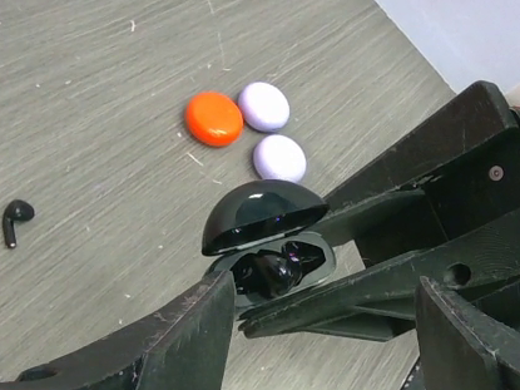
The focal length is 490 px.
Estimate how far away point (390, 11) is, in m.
0.671
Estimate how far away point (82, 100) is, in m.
0.378
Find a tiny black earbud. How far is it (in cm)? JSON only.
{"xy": [19, 210], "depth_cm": 31.6}
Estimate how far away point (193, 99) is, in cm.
41.2
